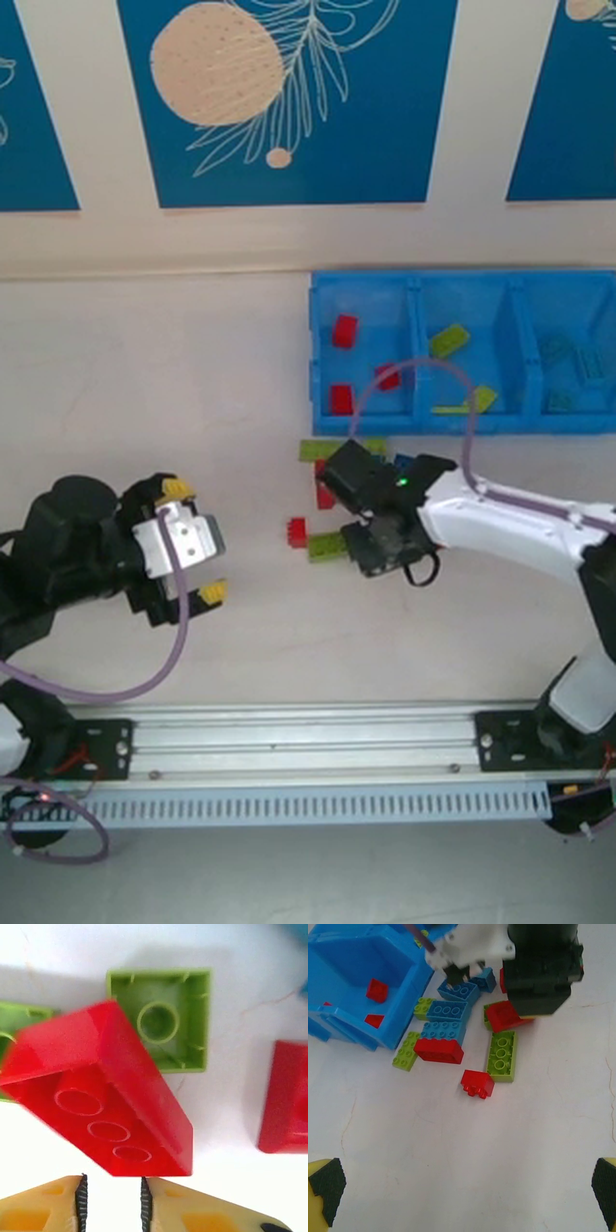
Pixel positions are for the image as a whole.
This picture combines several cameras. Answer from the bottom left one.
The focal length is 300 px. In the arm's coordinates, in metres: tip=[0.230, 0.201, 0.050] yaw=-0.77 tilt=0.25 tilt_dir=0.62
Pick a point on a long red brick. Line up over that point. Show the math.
Long red brick: at (97, 1091)
Spot straight below the gripper: (111, 1145)
Offset right in the image: about -0.006 m
Offset up in the image: about 0.038 m
Image right, in the arm's axes = (cos(yaw), sin(yaw)) = (cos(-0.77), sin(-0.77)) = (0.718, -0.696)
Image up, in the arm's axes = (-sin(yaw), cos(yaw)) = (0.696, 0.718)
Move = offset right * image right + offset up * image up = -0.006 * (0.718, -0.696) + 0.038 * (0.696, 0.718) = (0.022, 0.031) m
Target = tip + move = (0.230, 0.201) + (0.022, 0.031) = (0.252, 0.232) m
Length of the move = sqrt(0.022^2 + 0.031^2) = 0.038 m
Lined up already (within 0.02 m)? 0.038 >= 0.02, so no
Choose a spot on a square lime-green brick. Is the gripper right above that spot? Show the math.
Square lime-green brick: at (161, 1023)
Spot straight below the gripper: (111, 1145)
Offset right in the image: about 0.018 m
Offset up in the image: about 0.051 m
Image right, in the arm's axes = (cos(yaw), sin(yaw)) = (cos(-0.77), sin(-0.77)) = (0.718, -0.696)
Image up, in the arm's axes = (-sin(yaw), cos(yaw)) = (0.696, 0.718)
Move = offset right * image right + offset up * image up = 0.018 * (0.718, -0.696) + 0.051 * (0.696, 0.718) = (0.048, 0.024) m
Target = tip + move = (0.230, 0.201) + (0.048, 0.024) = (0.278, 0.225) m
Length of the move = sqrt(0.048^2 + 0.024^2) = 0.054 m
Lined up (within 0.02 m)? 0.054 >= 0.02, so no
